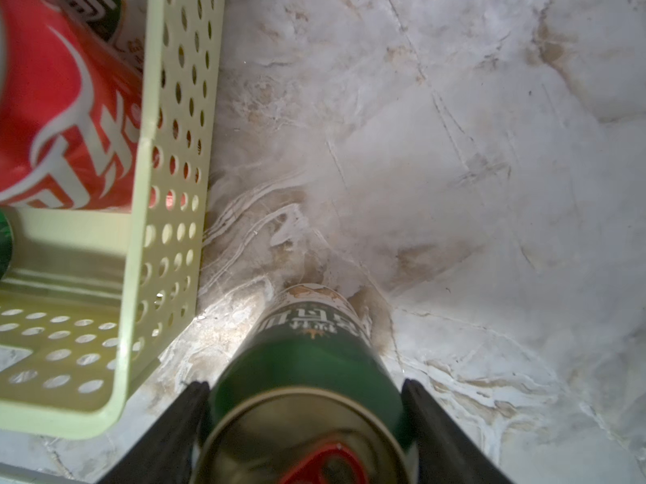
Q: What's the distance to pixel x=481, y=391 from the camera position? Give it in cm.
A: Somewhere near 19.1 cm.
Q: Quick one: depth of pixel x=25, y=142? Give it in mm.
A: 65 mm.
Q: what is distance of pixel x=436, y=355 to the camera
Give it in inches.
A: 7.4 in, roughly.
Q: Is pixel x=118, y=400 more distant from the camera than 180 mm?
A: no
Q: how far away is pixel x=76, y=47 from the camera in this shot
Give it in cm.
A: That's 7.2 cm.
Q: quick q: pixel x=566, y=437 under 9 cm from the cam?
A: no
